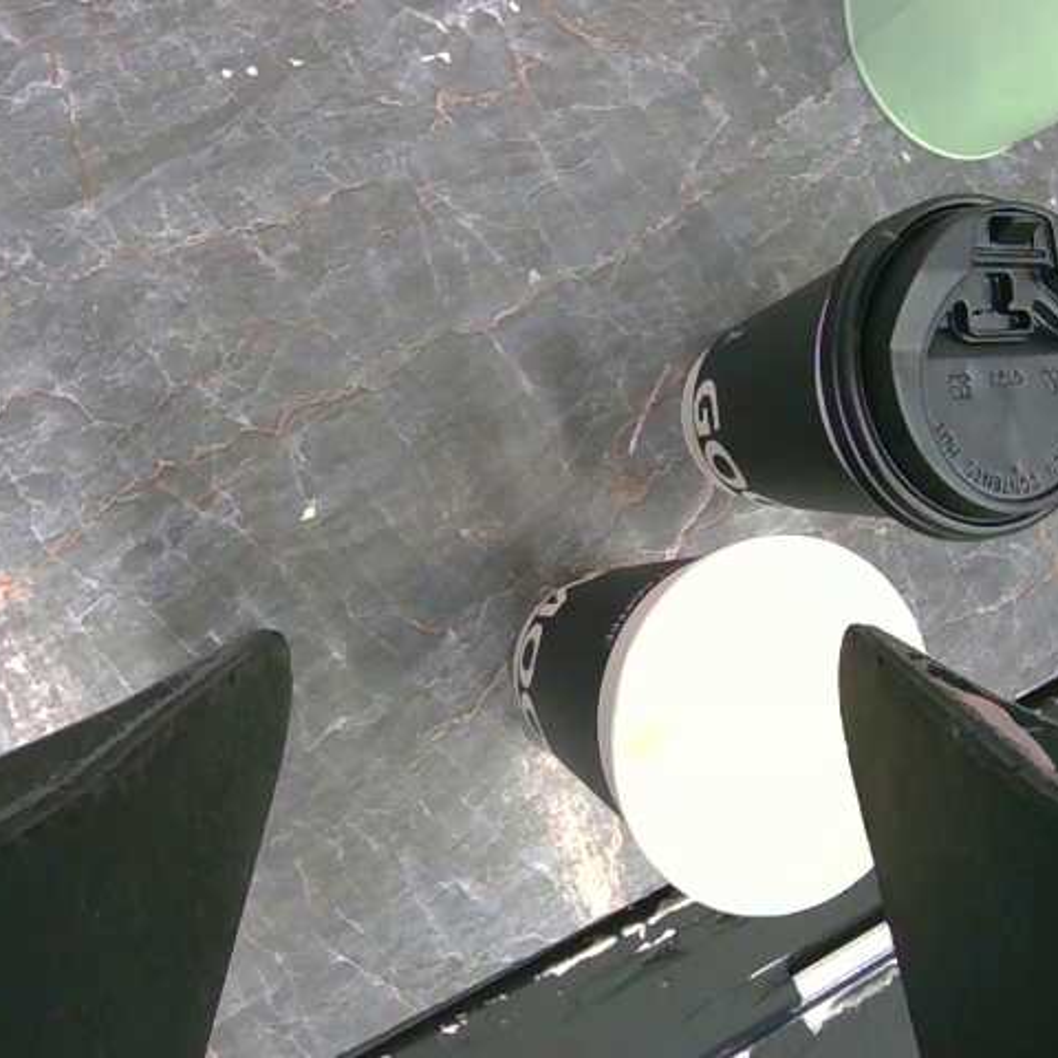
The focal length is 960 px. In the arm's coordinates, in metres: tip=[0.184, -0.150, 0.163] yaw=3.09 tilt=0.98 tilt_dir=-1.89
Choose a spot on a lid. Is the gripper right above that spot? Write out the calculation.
Lid: at (988, 351)
Where the gripper would land: (379, 615)
Offset right in the picture ≈ 0.130 m
Offset up in the picture ≈ 0.067 m
Picture right, in the arm's axes = (cos(yaw), sin(yaw)) = (cos(3.09), sin(3.09)) = (-0.999, 0.052)
Picture up, in the arm's axes = (-sin(yaw), cos(yaw)) = (-0.052, -0.999)
Move = offset right * picture right + offset up * picture up = 0.130 * (-0.999, 0.052) + 0.067 * (-0.052, -0.999) = (-0.133, -0.060) m
Target = tip + move = (0.184, -0.150) + (-0.133, -0.060) = (0.051, -0.210) m
Length of the move = sqrt((-0.133)^2 + (-0.060)^2) = 0.146 m
Lined up (within 0.02 m)? 0.146 >= 0.02, so no
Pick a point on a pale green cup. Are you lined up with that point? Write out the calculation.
Pale green cup: at (981, 67)
Where the gripper would land: (379, 615)
Offset right in the picture ≈ 0.200 m
Offset up in the picture ≈ 0.188 m
Picture right, in the arm's axes = (cos(yaw), sin(yaw)) = (cos(3.09), sin(3.09)) = (-0.999, 0.052)
Picture up, in the arm's axes = (-sin(yaw), cos(yaw)) = (-0.052, -0.999)
Move = offset right * picture right + offset up * picture up = 0.200 * (-0.999, 0.052) + 0.188 * (-0.052, -0.999) = (-0.210, -0.177) m
Target = tip + move = (0.184, -0.150) + (-0.210, -0.177) = (-0.026, -0.327) m
Length of the move = sqrt((-0.210)^2 + (-0.177)^2) = 0.275 m
Lined up (within 0.02 m)? 0.275 >= 0.02, so no
